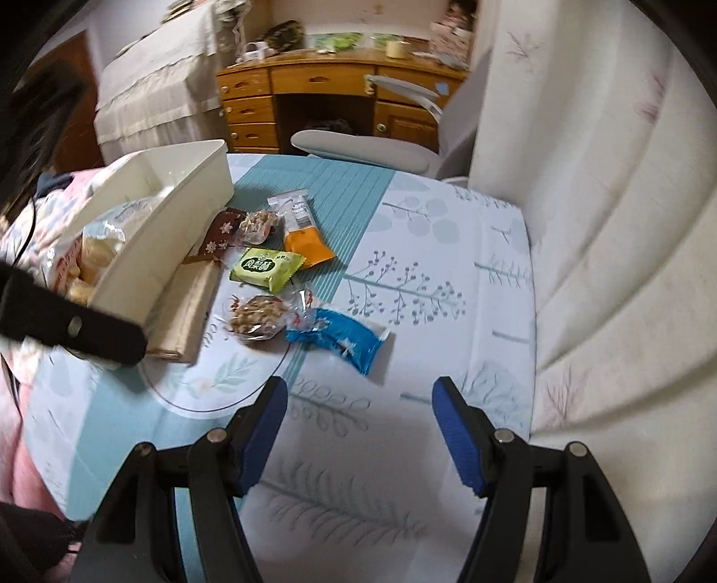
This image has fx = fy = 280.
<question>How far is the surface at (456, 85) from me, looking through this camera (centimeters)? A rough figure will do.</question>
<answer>70 cm</answer>
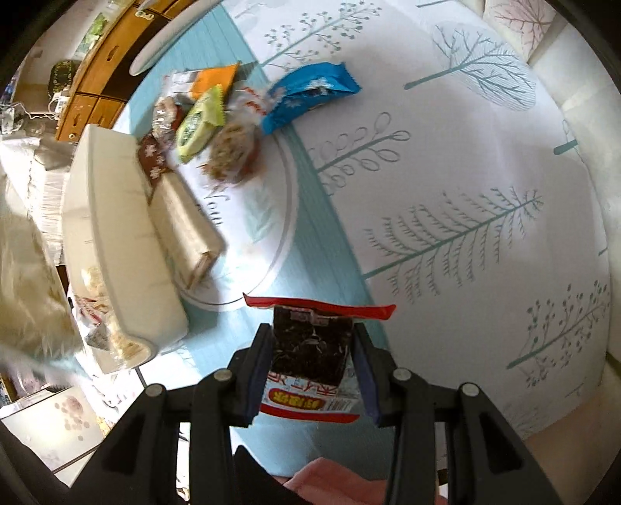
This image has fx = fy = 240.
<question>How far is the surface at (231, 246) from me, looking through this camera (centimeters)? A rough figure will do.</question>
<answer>21 cm</answer>
